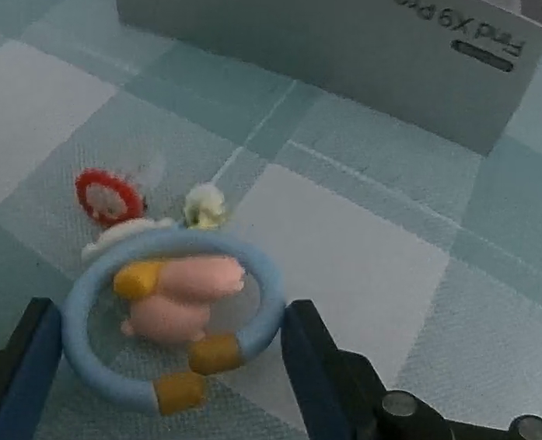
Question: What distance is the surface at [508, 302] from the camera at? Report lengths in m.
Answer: About 0.146 metres

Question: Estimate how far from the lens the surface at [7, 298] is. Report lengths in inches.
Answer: About 5.2 inches

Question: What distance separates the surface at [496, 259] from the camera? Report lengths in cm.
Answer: About 15.5 centimetres

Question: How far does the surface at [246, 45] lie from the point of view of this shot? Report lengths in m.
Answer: About 0.189 metres

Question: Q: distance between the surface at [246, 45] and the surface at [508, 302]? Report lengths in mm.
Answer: About 141 millimetres

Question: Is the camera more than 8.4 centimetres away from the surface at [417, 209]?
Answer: Yes

